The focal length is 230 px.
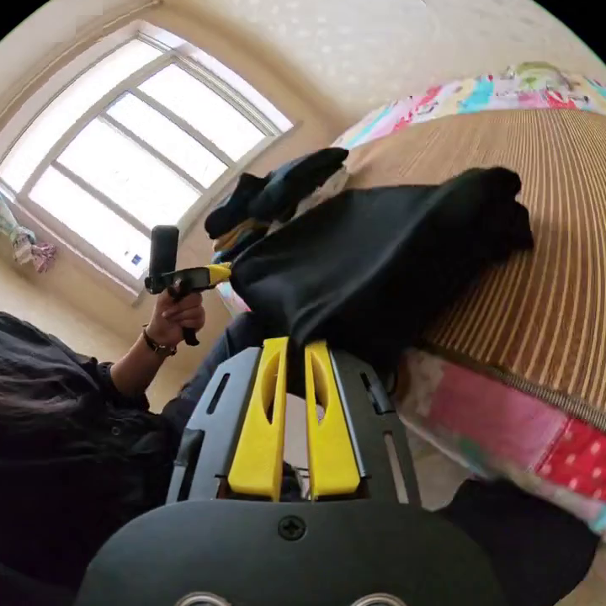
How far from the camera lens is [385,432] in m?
0.067

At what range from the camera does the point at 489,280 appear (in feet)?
0.634

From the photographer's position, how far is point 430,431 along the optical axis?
182mm

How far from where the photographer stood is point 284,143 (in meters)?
1.533

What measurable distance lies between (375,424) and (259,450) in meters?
0.039

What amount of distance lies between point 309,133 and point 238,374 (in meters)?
1.998

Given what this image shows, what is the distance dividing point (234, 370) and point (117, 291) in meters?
1.559

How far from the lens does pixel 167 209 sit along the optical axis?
1.374 metres

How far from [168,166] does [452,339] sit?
1804 mm

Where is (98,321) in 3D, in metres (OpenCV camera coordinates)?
(-1.273, 0.061, 1.133)

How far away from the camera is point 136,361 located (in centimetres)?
36.8

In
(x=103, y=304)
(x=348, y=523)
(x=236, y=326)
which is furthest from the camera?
(x=103, y=304)

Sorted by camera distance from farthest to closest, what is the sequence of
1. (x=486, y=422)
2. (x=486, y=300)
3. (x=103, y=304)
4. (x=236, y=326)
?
(x=103, y=304) > (x=236, y=326) > (x=486, y=300) > (x=486, y=422)

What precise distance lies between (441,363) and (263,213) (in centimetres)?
55.5

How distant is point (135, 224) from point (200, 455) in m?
1.700

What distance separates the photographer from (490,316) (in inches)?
6.85

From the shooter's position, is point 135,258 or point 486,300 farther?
point 135,258

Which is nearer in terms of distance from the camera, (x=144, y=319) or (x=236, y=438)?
(x=236, y=438)

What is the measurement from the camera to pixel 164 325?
364 millimetres

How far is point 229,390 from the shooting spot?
0.081 m

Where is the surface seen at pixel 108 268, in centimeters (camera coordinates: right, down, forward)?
(-120.9, -26.9, 119.0)

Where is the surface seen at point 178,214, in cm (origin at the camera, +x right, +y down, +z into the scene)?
(-81.1, -62.0, 141.1)

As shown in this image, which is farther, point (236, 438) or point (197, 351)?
point (197, 351)
